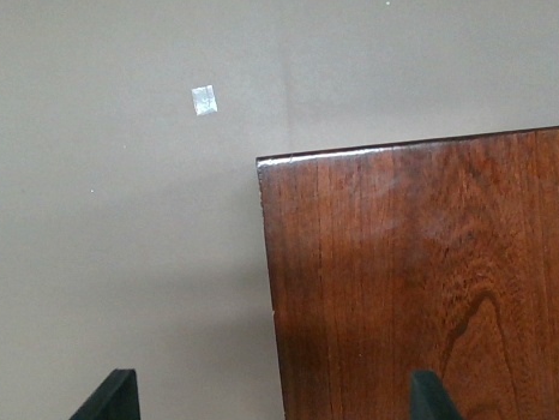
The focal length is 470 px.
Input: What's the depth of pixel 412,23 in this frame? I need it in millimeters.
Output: 526 mm
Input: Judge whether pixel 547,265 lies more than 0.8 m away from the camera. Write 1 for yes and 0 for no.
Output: 0
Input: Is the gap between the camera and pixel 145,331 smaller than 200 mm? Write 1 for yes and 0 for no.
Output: 0
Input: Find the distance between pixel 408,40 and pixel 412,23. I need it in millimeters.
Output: 18 mm
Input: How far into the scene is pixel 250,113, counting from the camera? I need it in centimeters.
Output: 53.1 cm
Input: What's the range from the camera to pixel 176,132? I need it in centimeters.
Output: 53.0 cm
